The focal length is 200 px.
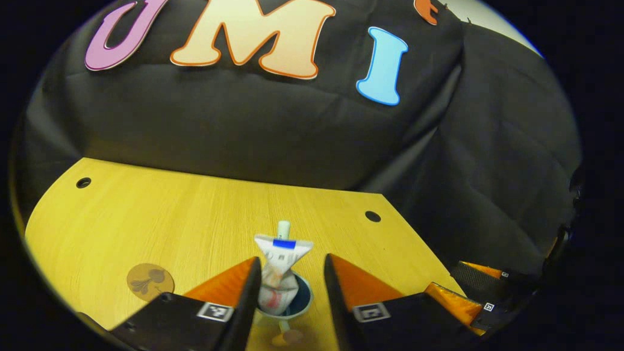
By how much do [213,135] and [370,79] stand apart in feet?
1.519

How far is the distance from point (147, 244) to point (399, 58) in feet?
2.703

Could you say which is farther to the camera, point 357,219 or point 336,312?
point 357,219

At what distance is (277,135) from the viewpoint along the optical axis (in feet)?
1.617

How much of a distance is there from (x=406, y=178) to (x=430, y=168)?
4.37 inches

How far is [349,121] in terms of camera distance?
0.528 metres

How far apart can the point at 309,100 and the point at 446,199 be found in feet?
1.977

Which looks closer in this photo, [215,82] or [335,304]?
[335,304]

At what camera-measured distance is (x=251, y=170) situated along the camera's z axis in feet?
1.721

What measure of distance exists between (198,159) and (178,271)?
1.141 feet

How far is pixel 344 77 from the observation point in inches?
17.90

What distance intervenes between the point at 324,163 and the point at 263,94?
290 mm

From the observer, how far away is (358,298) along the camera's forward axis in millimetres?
79

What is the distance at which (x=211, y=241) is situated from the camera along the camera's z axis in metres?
0.307

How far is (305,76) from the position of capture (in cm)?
42.8

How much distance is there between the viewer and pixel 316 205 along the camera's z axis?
0.522 m

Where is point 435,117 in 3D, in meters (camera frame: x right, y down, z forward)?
(0.484, -0.252, 0.604)

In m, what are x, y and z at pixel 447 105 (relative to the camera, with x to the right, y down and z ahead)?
(0.539, -0.310, 0.573)

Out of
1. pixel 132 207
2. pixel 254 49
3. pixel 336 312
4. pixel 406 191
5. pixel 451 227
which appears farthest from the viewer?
pixel 406 191

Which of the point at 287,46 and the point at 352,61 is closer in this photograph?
the point at 287,46

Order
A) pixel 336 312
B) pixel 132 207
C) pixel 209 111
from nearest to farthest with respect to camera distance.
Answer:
pixel 336 312
pixel 132 207
pixel 209 111

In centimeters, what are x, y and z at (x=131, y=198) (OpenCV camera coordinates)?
(-41.5, 5.9, 29.7)

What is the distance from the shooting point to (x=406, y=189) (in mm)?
719
